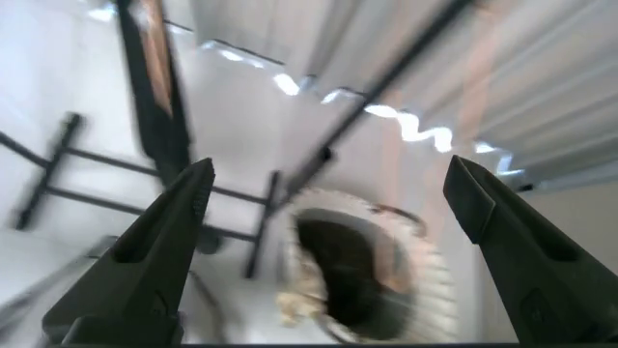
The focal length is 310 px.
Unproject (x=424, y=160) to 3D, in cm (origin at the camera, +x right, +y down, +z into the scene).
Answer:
(54.0, -6.1, 143.5)

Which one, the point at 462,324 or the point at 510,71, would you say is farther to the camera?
the point at 462,324

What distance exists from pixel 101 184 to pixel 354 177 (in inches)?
36.68

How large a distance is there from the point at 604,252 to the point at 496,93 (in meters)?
0.62

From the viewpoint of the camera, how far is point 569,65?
0.94m

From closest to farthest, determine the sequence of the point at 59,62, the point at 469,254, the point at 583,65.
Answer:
the point at 583,65, the point at 59,62, the point at 469,254

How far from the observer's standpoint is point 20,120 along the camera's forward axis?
3.384ft

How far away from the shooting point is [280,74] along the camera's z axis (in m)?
1.35

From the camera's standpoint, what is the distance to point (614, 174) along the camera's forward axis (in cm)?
101.3

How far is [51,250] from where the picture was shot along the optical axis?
0.95 metres

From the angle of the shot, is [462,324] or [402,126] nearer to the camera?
[462,324]

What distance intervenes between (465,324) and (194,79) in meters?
1.47

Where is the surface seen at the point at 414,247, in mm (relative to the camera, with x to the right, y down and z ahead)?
(295, 201, 852)

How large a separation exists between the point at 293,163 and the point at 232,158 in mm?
238

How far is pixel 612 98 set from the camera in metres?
1.04

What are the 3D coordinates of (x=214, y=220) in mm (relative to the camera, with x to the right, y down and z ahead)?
(-326, 165, 1112)

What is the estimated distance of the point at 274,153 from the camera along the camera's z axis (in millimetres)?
1247

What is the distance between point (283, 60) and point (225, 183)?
0.58 m

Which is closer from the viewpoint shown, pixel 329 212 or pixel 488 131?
pixel 329 212

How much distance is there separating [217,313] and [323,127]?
0.82 meters

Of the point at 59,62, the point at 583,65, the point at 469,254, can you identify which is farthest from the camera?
the point at 469,254

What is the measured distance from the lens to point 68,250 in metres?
0.97

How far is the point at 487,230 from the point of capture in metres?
0.16
